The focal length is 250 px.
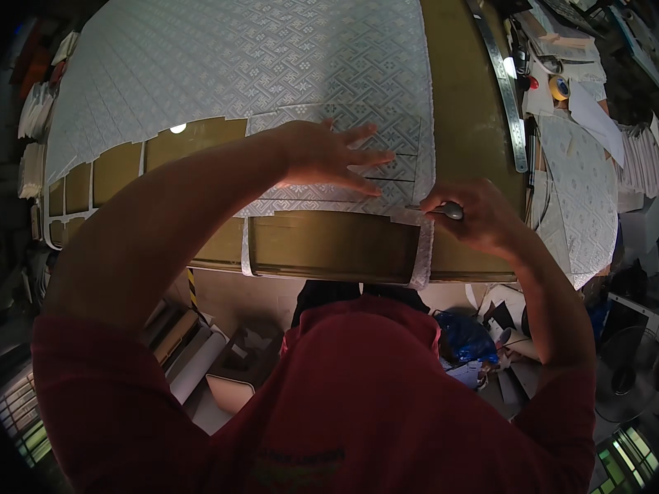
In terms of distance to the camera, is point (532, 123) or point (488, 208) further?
point (532, 123)

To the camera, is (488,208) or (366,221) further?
(366,221)

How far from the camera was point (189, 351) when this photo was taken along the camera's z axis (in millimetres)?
1331

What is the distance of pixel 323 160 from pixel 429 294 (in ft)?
3.992

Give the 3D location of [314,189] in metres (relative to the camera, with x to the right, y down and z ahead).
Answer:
(-0.022, -0.087, 0.374)

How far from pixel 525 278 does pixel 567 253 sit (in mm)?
262

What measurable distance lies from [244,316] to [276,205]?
1.332m

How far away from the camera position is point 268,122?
36.4 centimetres

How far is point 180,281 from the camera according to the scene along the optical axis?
152.5cm

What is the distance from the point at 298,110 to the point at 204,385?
149.0 centimetres

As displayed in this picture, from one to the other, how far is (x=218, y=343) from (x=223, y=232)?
1.349 m

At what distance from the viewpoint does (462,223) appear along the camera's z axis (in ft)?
0.822

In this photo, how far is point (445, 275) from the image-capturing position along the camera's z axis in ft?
1.222

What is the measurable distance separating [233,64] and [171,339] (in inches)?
60.18

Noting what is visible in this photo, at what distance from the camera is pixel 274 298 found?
1478mm

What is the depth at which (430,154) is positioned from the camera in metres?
0.337

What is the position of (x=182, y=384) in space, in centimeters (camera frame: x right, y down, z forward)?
(-83.4, 77.2, 108.6)

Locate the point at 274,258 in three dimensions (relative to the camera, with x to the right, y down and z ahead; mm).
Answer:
(-90, 19, 411)

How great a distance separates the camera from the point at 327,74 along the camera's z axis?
1.106ft

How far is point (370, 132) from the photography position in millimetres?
335
